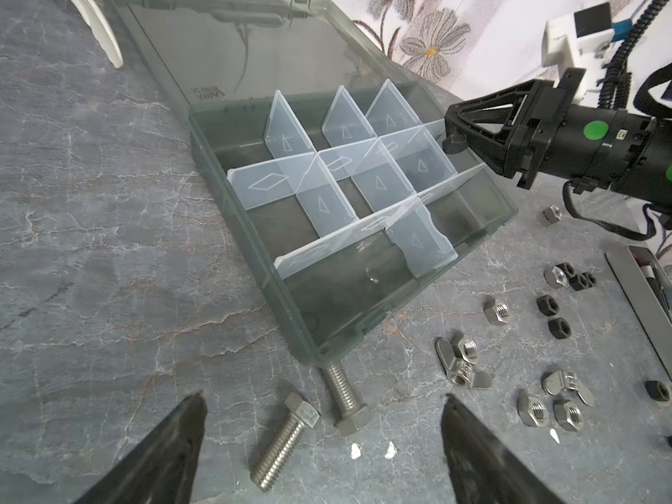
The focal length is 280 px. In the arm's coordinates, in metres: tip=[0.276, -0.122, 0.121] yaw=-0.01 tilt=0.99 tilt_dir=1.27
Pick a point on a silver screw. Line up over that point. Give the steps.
Silver screw: at (303, 415)
Going straight down, the gripper lands at: (252, 407)
Gap right in the picture ≈ 0.028 m
Gap up in the picture ≈ -0.004 m
Picture right, in the arm's axes = (cos(yaw), sin(yaw)) = (cos(-0.01), sin(-0.01)) = (1.000, -0.010)
Picture up, in the arm's axes = (-sin(yaw), cos(yaw)) = (0.010, 1.000)
Move = gap right × picture right + gap up × picture up = 0.028 × (1.000, -0.010) + (-0.004) × (0.010, 1.000) = (0.028, -0.004) m
Target = tip + move = (0.276, -0.122) + (0.028, -0.004) = (0.304, -0.126) m
Length of the move = √(0.028² + (-0.004)²) = 0.028 m
Lined up already (within 0.02 m)? 0.028 ≥ 0.02, so no
